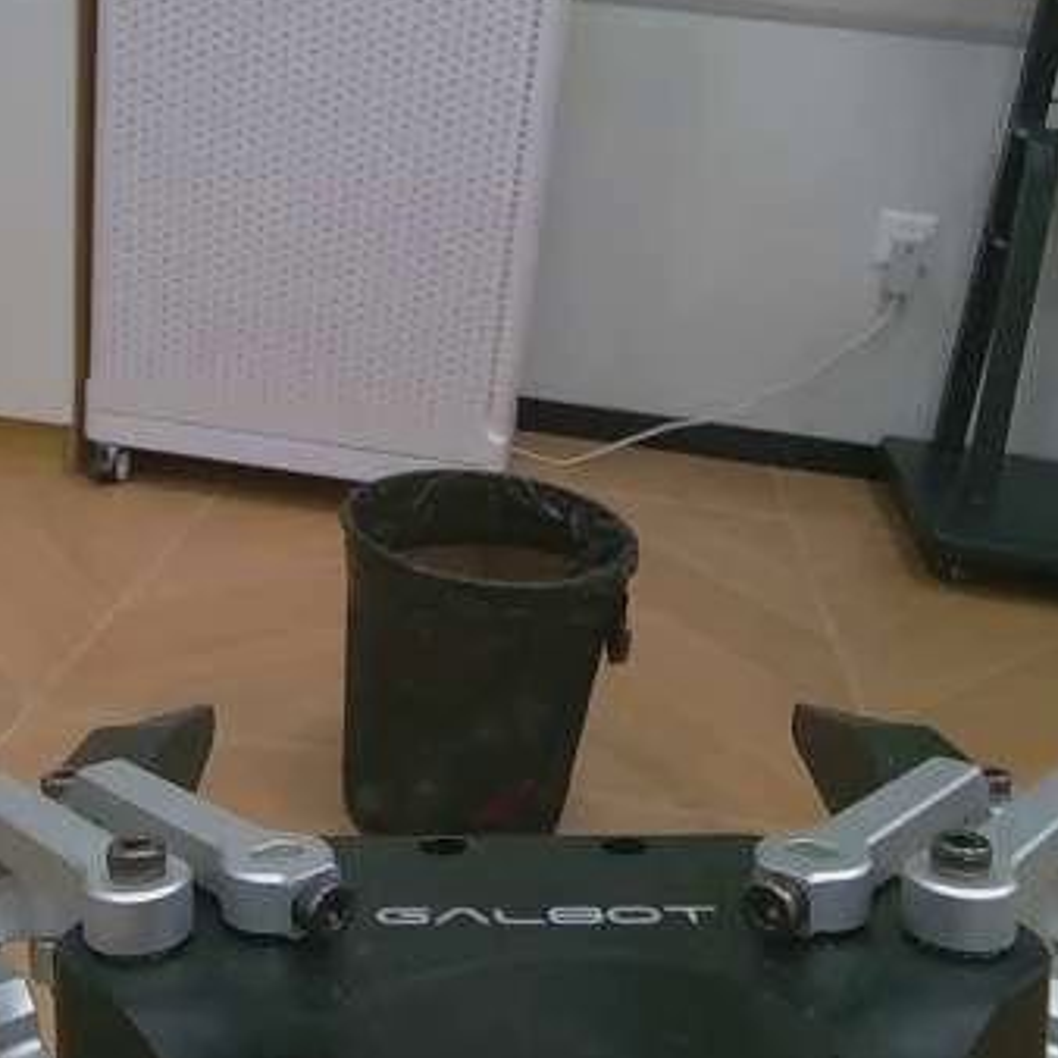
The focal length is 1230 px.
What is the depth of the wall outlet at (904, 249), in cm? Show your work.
Physical size: about 13.3 cm
Edge pixels: (899, 300), (908, 213)
Size in pixels = sqrt((908 - 899)^2 + (300 - 213)^2) = 87 px
Distance from the camera = focal length * physical size / size in pixels = 1230 * 13.3 / 87 = 188.0 cm
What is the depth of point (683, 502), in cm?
182.4
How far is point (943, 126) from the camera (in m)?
1.83
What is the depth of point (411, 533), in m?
1.05
